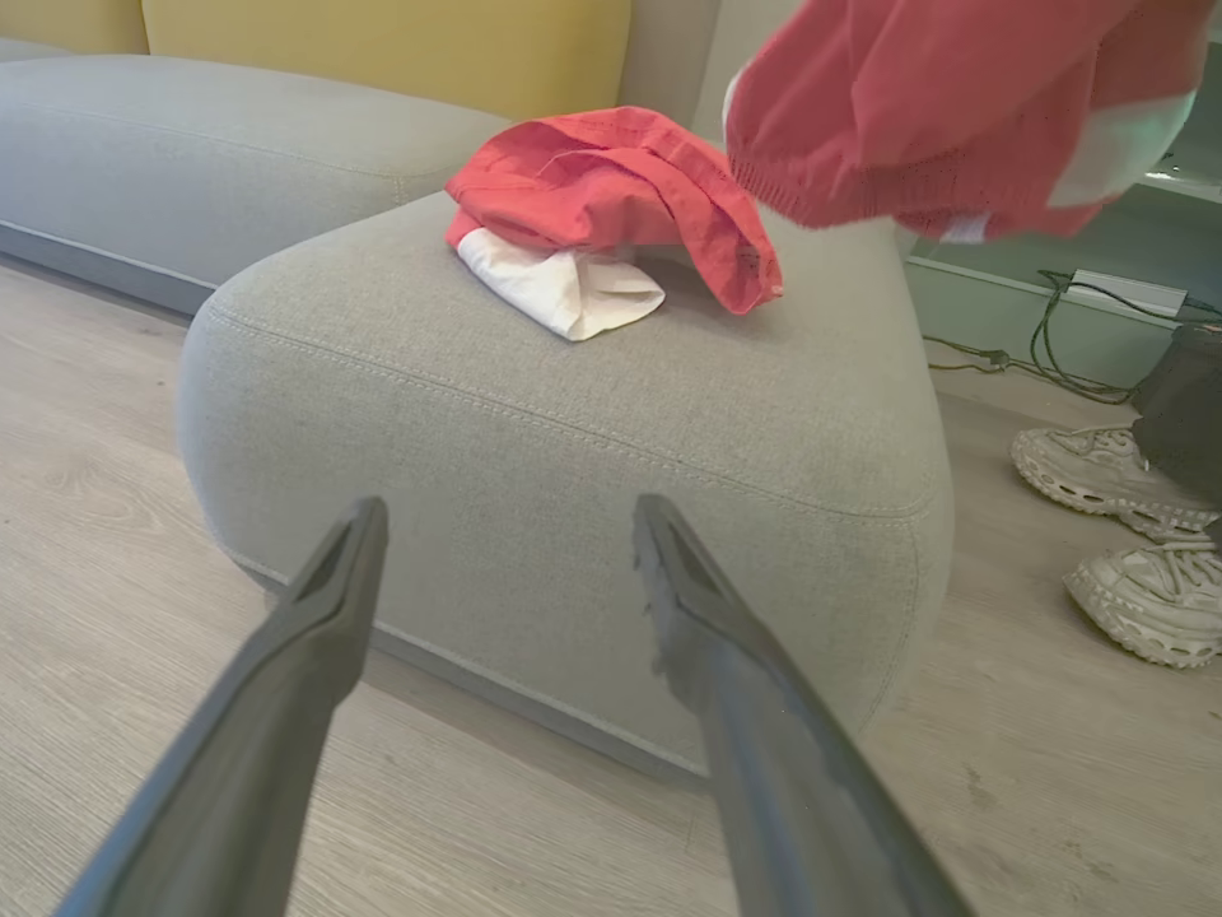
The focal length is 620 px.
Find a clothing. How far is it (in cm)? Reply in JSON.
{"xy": [959, 116], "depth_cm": 19.7}
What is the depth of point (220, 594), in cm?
66.1
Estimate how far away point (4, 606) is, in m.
0.617
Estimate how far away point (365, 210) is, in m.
0.860
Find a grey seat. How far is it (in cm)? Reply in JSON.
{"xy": [218, 157], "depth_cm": 91.2}
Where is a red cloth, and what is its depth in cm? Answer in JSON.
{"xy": [602, 180], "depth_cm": 41.8}
